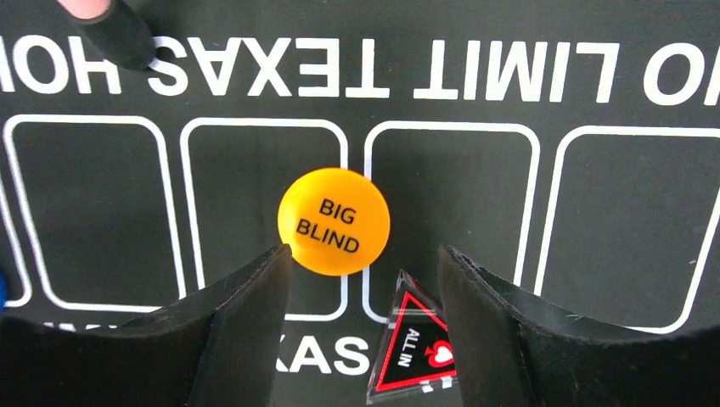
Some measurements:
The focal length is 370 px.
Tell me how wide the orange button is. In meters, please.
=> 0.048 meters
